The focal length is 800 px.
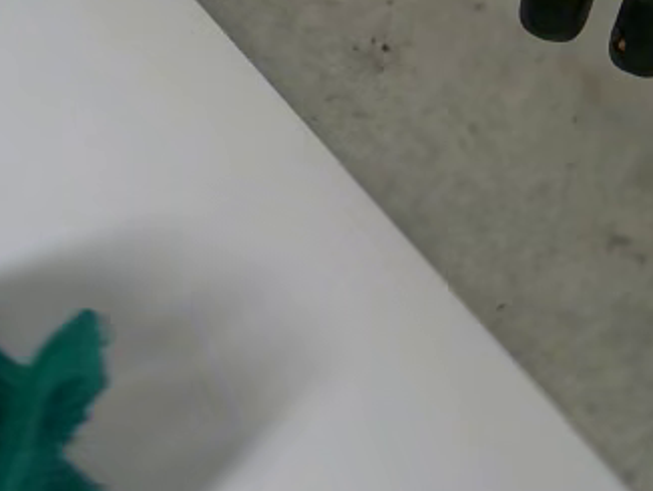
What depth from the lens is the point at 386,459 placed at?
1.083 ft

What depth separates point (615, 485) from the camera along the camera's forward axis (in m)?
0.547

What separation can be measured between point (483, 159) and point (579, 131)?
0.212ft

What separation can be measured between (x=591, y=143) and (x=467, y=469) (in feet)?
0.801

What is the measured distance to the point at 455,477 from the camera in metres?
0.366

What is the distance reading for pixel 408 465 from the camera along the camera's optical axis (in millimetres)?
342

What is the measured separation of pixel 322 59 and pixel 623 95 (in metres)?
0.202

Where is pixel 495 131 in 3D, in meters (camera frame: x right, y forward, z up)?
(0.113, 0.535, 0.076)

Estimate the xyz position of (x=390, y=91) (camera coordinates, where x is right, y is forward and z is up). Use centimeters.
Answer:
(4.4, 55.1, 10.6)

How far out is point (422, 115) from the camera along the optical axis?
547 millimetres

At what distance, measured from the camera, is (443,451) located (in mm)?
376

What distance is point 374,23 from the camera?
544 mm

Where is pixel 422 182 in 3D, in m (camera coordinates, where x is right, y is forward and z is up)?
(0.067, 0.557, 0.044)

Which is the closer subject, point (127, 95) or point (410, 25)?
point (127, 95)

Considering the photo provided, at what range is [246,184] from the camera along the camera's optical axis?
0.423m

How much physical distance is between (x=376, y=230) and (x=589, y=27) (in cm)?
18.6

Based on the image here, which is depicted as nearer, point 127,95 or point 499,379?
point 127,95

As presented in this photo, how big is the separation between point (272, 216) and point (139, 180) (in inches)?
3.57

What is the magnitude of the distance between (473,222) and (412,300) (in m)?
0.096

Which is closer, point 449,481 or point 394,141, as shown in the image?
point 449,481

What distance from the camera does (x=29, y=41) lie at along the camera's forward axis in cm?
35.6
